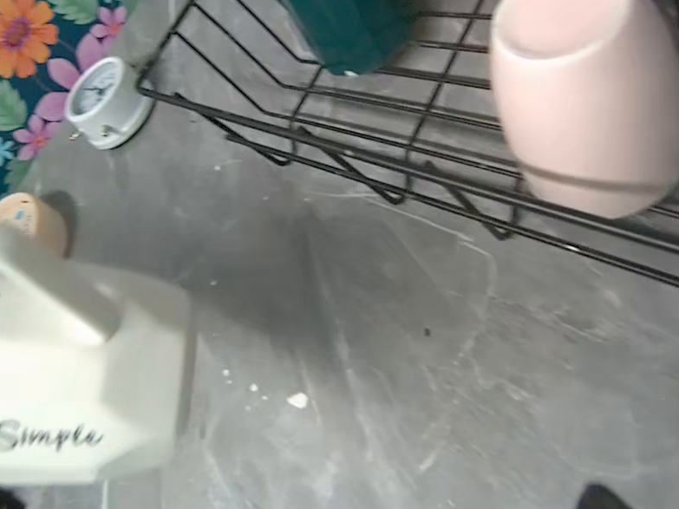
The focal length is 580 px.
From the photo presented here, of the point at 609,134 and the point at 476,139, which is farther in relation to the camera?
the point at 476,139

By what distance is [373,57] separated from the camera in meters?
0.410

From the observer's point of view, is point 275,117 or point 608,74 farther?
point 275,117

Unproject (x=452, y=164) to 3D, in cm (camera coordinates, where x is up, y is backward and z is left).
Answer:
(5.8, -39.1, -7.2)

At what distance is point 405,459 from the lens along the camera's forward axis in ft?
1.100

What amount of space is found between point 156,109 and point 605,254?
1.437ft

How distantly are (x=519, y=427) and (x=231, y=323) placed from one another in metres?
0.203

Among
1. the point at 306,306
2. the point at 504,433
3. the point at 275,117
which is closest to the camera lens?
the point at 504,433

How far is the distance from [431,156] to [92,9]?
576 mm

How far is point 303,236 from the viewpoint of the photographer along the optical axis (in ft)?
1.396

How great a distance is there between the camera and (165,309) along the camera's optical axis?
0.223 meters

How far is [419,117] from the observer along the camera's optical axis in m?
0.419

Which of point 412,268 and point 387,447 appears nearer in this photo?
point 387,447

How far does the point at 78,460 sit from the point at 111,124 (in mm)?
426

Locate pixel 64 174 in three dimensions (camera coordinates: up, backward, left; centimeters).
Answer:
(8.4, -61.4, 30.6)

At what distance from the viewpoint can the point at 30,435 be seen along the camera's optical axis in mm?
193

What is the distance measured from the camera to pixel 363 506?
336mm

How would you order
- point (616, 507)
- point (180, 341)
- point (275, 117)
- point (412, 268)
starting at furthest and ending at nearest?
point (275, 117) → point (412, 268) → point (180, 341) → point (616, 507)

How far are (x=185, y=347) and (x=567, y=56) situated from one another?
7.04 inches

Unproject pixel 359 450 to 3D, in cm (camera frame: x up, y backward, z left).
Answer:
(-10.2, -34.9, -0.9)

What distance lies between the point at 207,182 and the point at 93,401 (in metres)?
0.319

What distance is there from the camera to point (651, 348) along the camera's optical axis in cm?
30.3

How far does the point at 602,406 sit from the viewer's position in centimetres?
30.3
